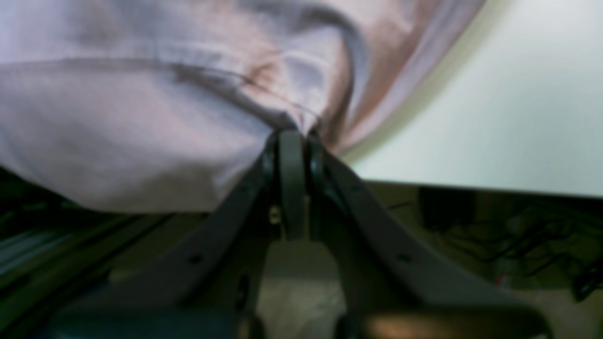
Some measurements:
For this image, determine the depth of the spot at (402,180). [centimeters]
I'd say 12.5 centimeters.
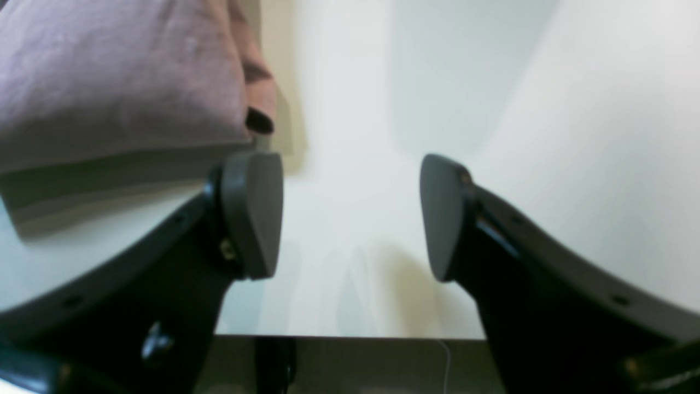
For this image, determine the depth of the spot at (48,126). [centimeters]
I'd say 13.6 centimeters.
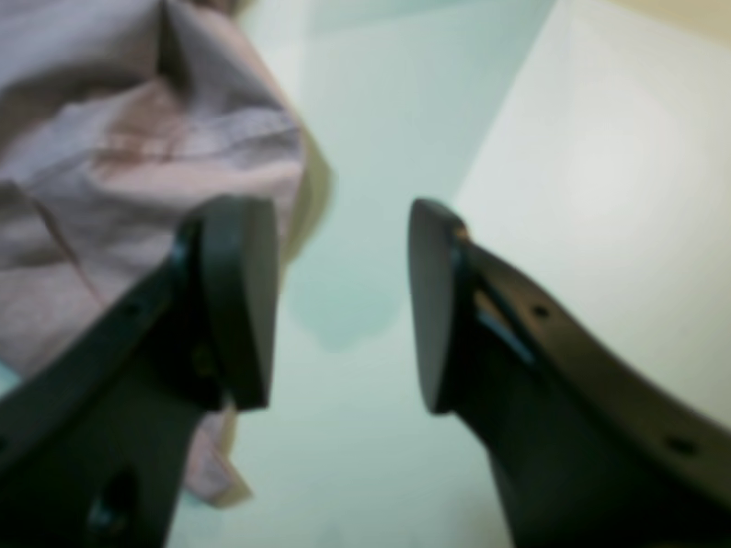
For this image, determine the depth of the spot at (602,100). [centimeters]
I'd say 33.7 centimeters.
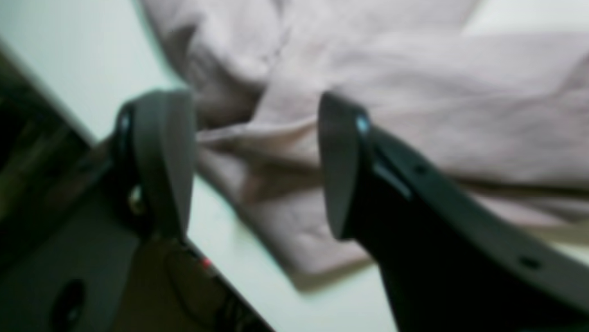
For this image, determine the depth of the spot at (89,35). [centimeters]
I'd say 27.1 centimeters.
